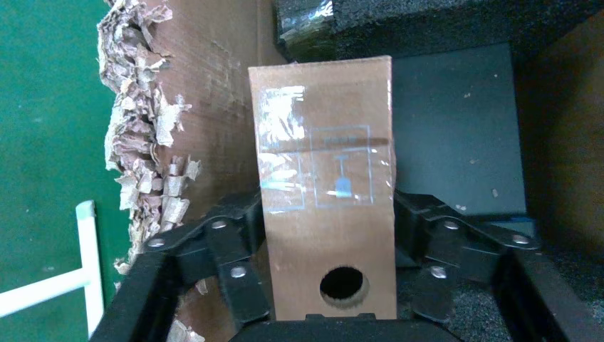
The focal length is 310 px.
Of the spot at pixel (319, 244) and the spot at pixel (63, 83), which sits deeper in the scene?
the spot at pixel (63, 83)
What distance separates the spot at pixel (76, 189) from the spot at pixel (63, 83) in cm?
12.1cm
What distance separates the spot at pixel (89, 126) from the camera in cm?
34.5cm
